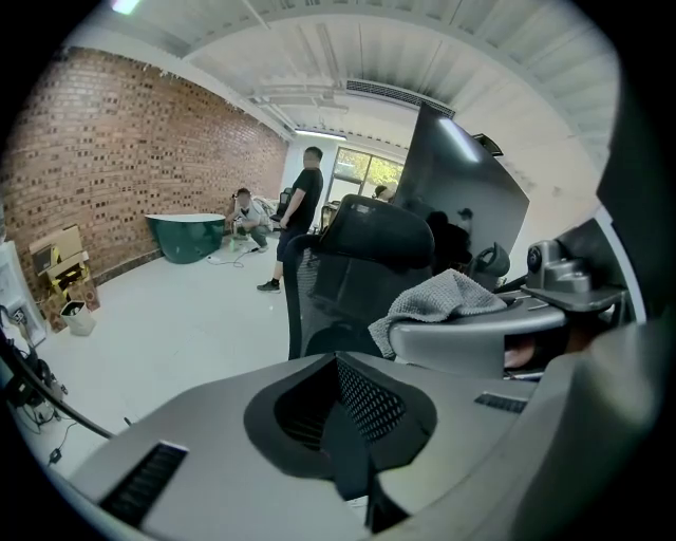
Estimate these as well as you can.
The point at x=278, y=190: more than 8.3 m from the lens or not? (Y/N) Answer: N.
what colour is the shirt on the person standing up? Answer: black
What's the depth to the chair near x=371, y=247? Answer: 0.41 m.
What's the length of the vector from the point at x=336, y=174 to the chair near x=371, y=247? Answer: 4.07 m.
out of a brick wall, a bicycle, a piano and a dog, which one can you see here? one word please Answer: wall
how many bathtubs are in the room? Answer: just one
